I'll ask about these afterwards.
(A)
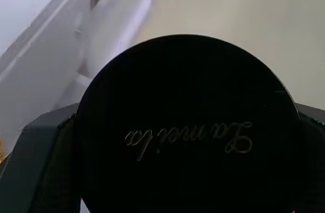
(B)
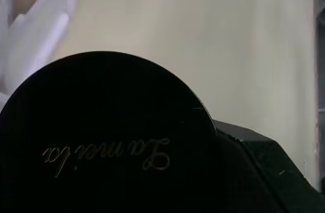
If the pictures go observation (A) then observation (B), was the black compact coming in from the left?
No.
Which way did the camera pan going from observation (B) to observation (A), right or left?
Left.
